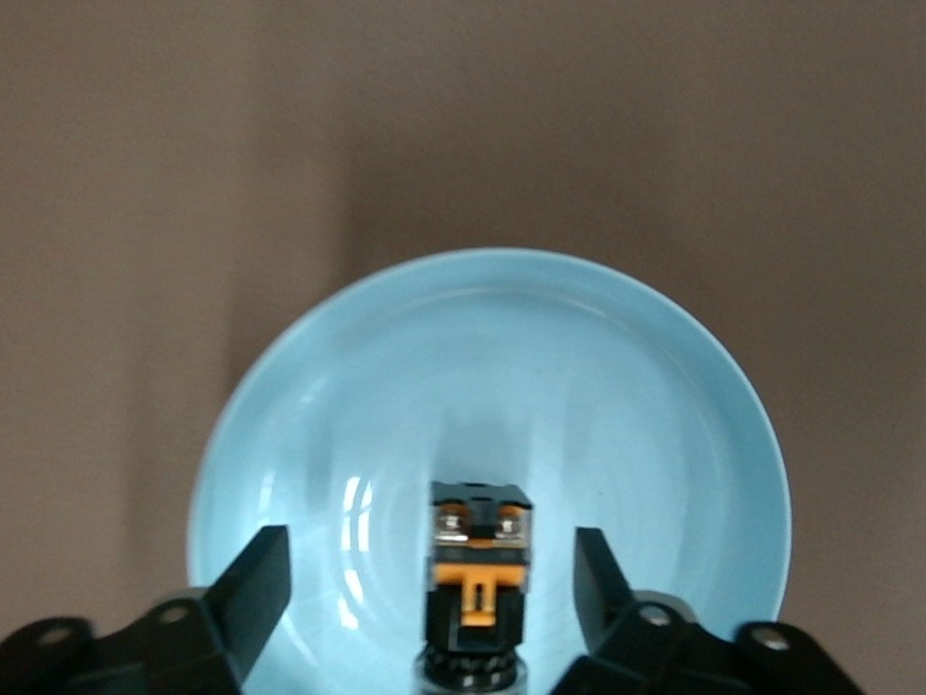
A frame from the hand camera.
what in-plane offset gets the end effector aligned with the light blue plate near (622, 407) in the wrist cam view
(in cm) A rough figure will do. Don't use digits.
right by six centimetres, then up by four centimetres
At what distance from the camera does the orange switch near (478, 581) appear, in cm? A rough figure will do. Don't use digits.
fifteen centimetres
How far to go forward till I'm level with the light blue plate near (622, 407), in cm? A rough figure will do. Don't use digits.
two centimetres
